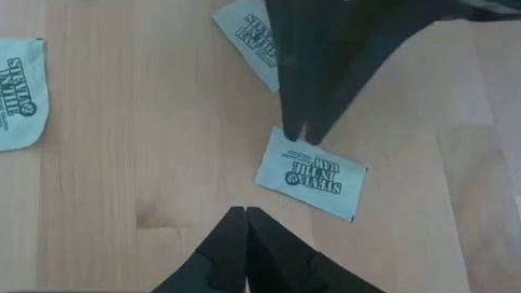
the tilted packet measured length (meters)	0.061
